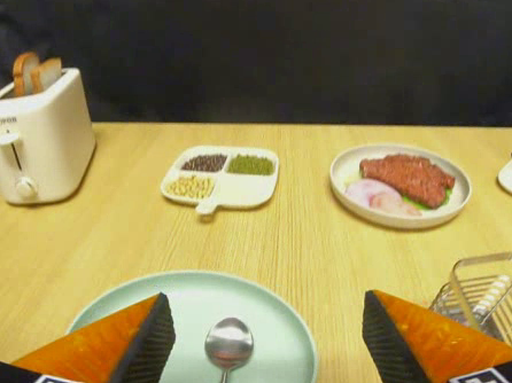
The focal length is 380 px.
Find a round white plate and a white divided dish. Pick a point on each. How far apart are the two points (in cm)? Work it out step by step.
Round white plate: at (401, 185), depth ~ 48.1 cm
White divided dish: at (219, 177), depth ~ 52.7 cm
Difference in the image plane ~ 24.7 cm
Depth difference = 52.7 - 48.1 = 4.6 cm
Total distance = sqrt(difference in the image plane**2 + depth difference**2) = sqrt(24.7**2 + 4.6**2) = 25.1 cm
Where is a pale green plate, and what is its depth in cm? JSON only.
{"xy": [269, 372], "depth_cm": 24.5}
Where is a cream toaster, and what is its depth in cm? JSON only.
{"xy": [35, 137], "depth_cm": 42.6}
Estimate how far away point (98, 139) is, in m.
0.697
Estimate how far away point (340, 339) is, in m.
0.281
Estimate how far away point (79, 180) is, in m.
0.519
